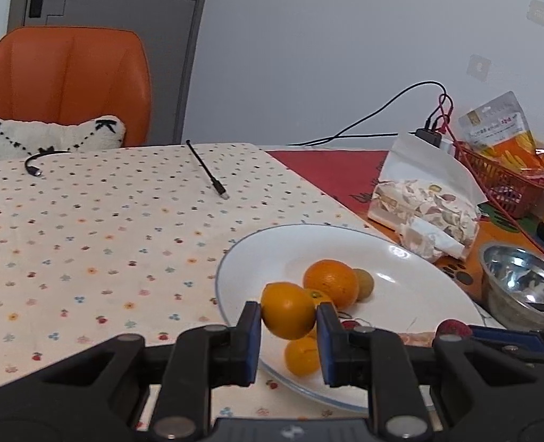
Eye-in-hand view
[INFO] the red basket at (503, 179)–the orange chair at (57, 86) distance (inches): 39.5
[INFO] the orange chair at (57, 86) observed depth (inches): 31.9
[INFO] the white plate at (275, 256) distance from the surface at (210, 82) (inches): 59.7
[INFO] the surface at (512, 280) depth estimate (inches): 14.8
[INFO] Euclidean distance the surface at (53, 233) to the surface at (527, 252) (inches): 19.9
[INFO] more remote of the red basket at (503, 179) and the surface at (53, 233): red basket at (503, 179)
